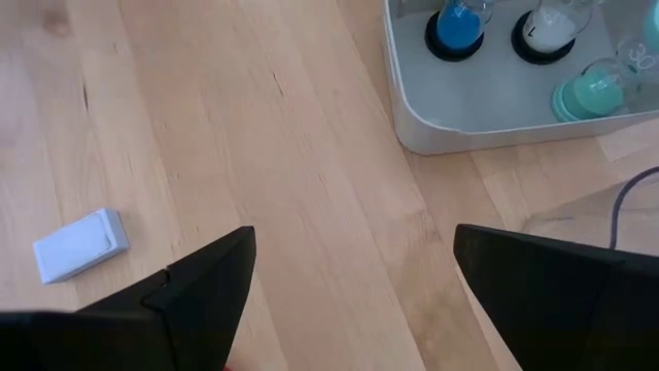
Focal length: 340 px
1. Up or down: where is the white block at (x=88, y=241) in the image relative to the teal-capped hourglass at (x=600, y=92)?
down
2. Seen from the wrist camera, is moving the teal-capped hourglass toward the white block at (x=88, y=241) a move to the right or to the left?
left
